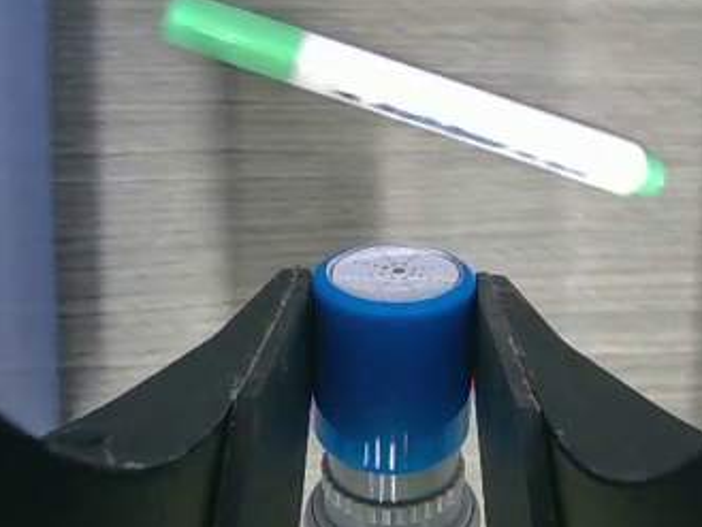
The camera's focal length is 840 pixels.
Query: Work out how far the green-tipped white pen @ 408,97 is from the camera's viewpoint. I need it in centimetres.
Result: 19.5 centimetres
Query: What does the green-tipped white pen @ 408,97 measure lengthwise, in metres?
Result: 0.125 metres
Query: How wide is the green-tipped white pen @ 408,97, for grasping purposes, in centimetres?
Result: 1.2 centimetres
